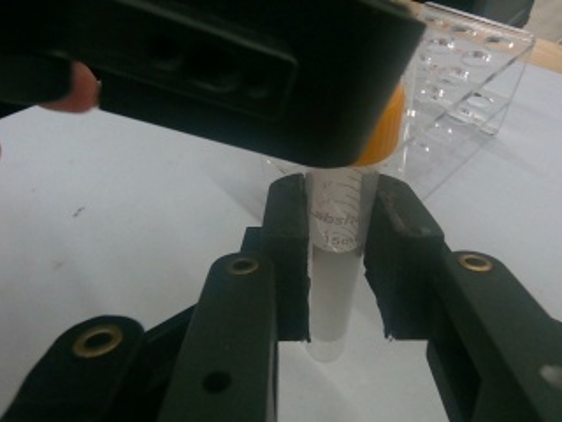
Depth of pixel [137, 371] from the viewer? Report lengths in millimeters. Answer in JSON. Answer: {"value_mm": 57}
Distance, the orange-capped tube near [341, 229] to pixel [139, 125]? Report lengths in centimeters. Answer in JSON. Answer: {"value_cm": 27.5}
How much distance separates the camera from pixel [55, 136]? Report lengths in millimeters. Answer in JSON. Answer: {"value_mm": 314}
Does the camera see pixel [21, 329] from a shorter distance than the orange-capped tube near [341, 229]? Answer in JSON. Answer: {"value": false}
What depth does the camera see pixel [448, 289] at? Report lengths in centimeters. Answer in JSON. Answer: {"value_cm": 6.8}
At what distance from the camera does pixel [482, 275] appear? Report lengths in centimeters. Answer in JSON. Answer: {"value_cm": 6.7}
